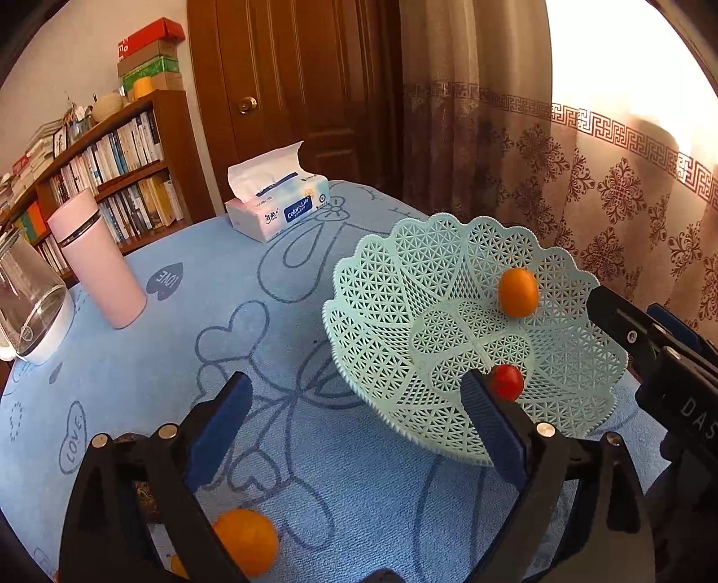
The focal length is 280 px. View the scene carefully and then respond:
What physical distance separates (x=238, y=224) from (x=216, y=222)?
76mm

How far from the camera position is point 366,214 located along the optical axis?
1.210 ft

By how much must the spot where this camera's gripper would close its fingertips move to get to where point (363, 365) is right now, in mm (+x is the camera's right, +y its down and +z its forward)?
(5, 7, 31)

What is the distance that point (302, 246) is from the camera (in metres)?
0.32

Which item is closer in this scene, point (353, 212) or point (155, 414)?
point (155, 414)

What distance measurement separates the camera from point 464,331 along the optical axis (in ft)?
0.69

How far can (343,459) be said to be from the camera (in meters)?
0.15

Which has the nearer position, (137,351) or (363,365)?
(363,365)

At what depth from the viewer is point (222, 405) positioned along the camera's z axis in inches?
3.28

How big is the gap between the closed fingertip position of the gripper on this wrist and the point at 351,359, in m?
0.02

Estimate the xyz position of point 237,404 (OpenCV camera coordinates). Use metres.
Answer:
(-0.046, 0.042, 0.095)

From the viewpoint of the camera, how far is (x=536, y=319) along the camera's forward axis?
0.664 feet

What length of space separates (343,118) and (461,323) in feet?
3.43

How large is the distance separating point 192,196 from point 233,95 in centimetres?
43.5

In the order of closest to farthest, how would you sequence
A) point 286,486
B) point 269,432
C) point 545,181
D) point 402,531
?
point 402,531, point 286,486, point 269,432, point 545,181

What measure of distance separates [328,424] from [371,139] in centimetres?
113.1

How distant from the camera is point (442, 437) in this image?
12.8 cm

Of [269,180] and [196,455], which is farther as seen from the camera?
[269,180]

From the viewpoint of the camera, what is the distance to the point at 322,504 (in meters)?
0.12

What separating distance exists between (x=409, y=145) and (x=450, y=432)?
37.19 inches

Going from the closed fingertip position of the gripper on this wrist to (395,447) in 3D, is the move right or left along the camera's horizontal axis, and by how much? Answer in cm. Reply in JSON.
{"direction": "right", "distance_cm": 2.4}

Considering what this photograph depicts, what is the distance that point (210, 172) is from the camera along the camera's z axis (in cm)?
97.2

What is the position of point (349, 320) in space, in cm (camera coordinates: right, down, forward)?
(-0.5, 1.7, 18.8)

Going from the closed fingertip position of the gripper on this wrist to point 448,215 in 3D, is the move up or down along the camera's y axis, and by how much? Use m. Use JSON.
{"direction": "up", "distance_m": 0.109}

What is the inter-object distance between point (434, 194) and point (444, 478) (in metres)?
0.83

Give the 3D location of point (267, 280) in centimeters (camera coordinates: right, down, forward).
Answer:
(-9.2, -1.6, 27.7)

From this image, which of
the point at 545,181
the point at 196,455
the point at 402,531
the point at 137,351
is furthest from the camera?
the point at 545,181
